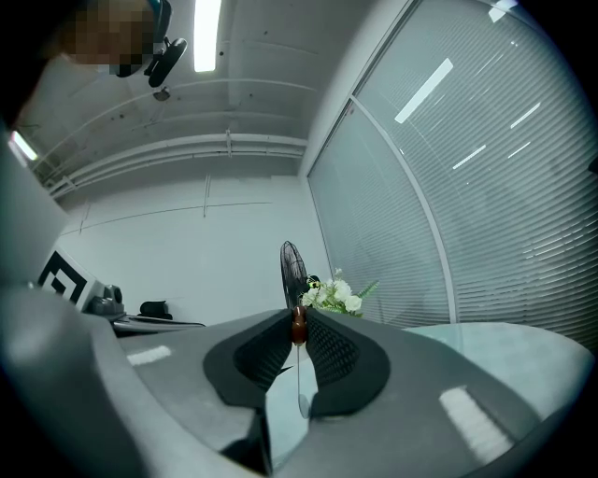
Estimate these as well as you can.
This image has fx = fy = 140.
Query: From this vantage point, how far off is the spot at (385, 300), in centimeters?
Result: Depth: 85.0 cm.
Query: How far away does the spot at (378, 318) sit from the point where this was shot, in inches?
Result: Roughly 35.4 in from the viewpoint.
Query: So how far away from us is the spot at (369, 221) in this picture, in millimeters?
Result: Looks like 951 mm.
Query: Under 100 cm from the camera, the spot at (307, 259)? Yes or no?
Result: No
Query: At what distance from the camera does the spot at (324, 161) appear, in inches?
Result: Estimated at 54.9 in.
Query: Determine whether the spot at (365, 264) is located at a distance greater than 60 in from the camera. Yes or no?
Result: No
